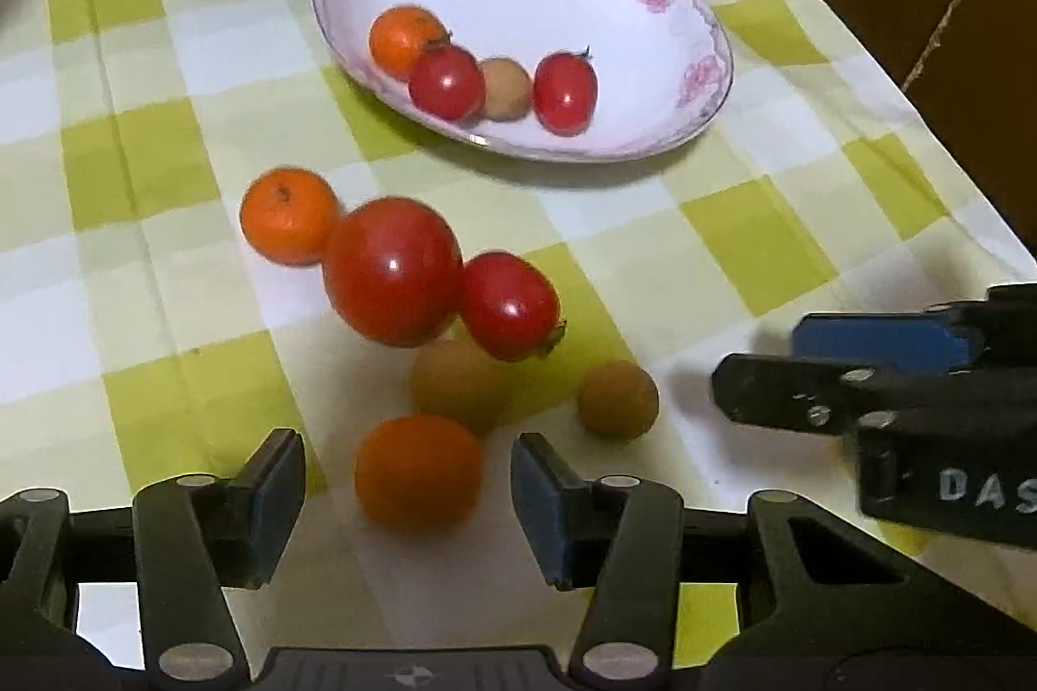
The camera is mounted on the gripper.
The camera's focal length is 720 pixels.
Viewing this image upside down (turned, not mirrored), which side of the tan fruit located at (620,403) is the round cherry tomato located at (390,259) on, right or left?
right
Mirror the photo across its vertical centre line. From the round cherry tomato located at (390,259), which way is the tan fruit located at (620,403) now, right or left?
left
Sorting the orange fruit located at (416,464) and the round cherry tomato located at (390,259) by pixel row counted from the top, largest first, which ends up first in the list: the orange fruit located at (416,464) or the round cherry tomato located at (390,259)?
the orange fruit
